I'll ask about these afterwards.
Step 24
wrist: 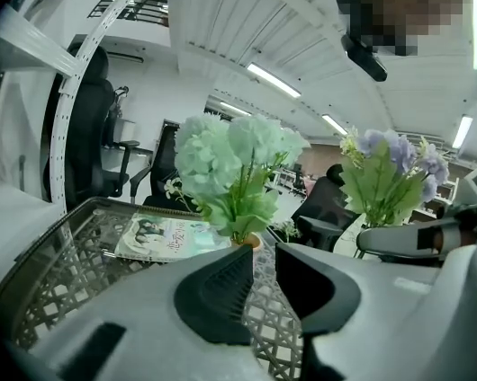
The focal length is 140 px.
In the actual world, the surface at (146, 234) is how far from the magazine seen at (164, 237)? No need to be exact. Approximately 5 centimetres.
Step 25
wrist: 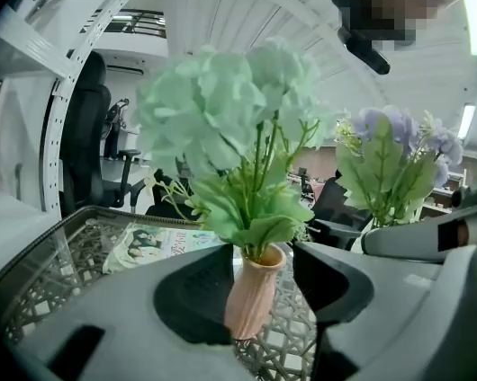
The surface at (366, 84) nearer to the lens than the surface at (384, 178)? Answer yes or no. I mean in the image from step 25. No.
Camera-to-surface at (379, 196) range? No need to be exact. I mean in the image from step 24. Approximately 10 centimetres.
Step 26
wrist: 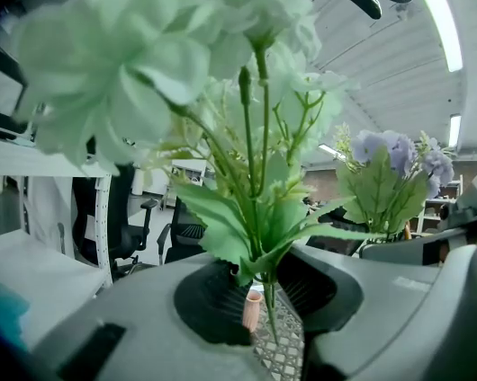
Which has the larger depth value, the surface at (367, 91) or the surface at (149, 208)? The surface at (367, 91).
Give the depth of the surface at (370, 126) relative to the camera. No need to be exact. Approximately 181 centimetres.
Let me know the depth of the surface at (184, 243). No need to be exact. Approximately 111 centimetres.
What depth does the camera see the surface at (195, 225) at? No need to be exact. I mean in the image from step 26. Approximately 116 centimetres.
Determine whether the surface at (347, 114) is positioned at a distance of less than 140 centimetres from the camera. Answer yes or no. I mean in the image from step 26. No.
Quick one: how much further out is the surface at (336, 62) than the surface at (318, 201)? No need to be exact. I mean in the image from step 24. Approximately 27 centimetres.
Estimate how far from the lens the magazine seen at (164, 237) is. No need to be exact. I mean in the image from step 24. Approximately 35 centimetres.
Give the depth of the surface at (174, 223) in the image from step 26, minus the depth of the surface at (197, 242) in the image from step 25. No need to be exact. 72 centimetres.
